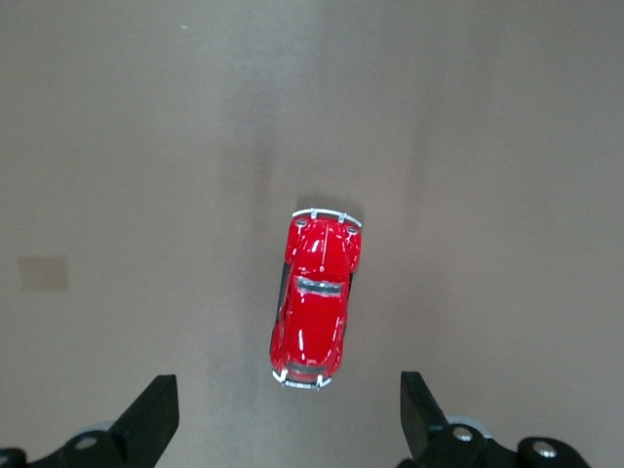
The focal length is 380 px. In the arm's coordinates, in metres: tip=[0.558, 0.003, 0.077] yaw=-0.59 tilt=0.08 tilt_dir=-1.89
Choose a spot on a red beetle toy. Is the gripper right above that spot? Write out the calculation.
Red beetle toy: at (314, 299)
Spot straight below the gripper: (295, 329)
Gap right in the picture ≈ 0.012 m
Gap up in the picture ≈ 0.018 m
Picture right, in the arm's axes = (cos(yaw), sin(yaw)) = (cos(-0.59), sin(-0.59)) = (0.831, -0.556)
Picture up, in the arm's axes = (-sin(yaw), cos(yaw)) = (0.556, 0.831)
Move = gap right × picture right + gap up × picture up = 0.012 × (0.831, -0.556) + 0.018 × (0.556, 0.831) = (0.020, 0.008) m
New position = tip + move = (0.558, 0.003) + (0.020, 0.008) = (0.578, 0.011) m
Length of the move = √(0.020² + 0.008²) = 0.022 m
Lined up (within 0.02 m)? 0.022 ≥ 0.02, so no
